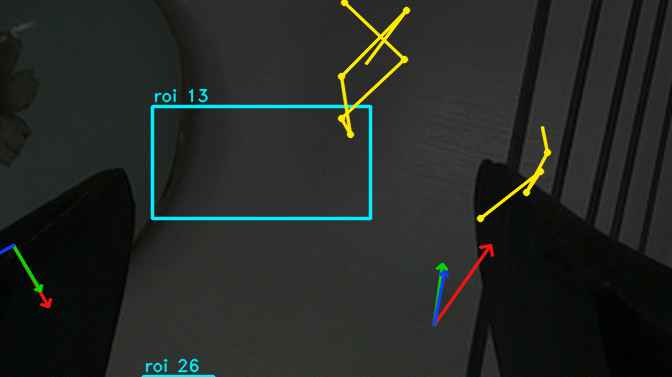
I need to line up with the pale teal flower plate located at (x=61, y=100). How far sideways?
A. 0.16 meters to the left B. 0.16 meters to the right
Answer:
A. 0.16 meters to the left
